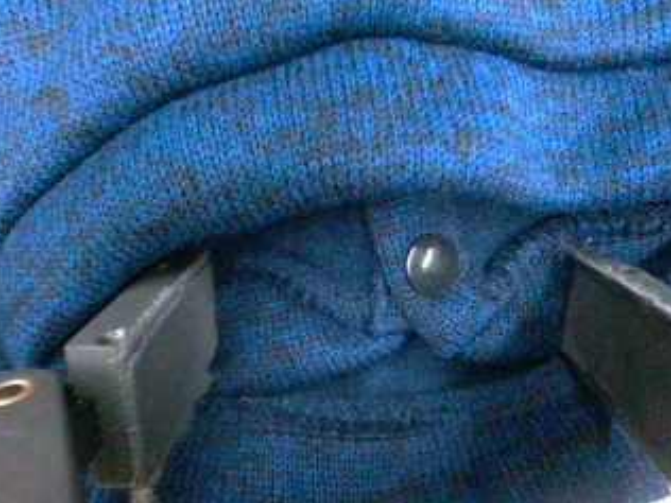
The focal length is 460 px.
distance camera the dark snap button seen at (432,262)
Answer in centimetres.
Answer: 8.7
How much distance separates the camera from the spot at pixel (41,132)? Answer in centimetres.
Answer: 7.4
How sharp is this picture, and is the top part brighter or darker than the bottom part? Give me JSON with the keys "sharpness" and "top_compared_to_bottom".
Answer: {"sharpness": "somewhat soft, but the knit texture is visible", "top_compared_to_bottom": "brighter"}
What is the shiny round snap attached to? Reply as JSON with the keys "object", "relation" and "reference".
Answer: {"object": "shiny round snap", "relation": "on", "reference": "blue knit fabric"}
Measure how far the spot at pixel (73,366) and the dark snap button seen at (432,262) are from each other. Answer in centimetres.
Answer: 6.0
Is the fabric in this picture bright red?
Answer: No, it's blue.
